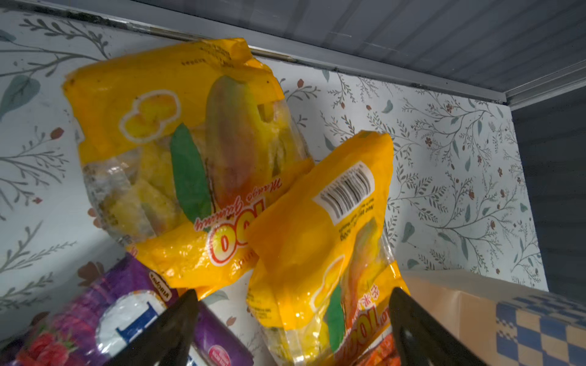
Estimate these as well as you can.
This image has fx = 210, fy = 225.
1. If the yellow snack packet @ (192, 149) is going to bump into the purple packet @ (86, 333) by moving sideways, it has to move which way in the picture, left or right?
Left.
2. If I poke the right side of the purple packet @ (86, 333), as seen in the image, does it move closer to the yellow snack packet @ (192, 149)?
No.
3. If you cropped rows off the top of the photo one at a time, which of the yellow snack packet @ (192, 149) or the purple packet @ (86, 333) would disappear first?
The yellow snack packet.
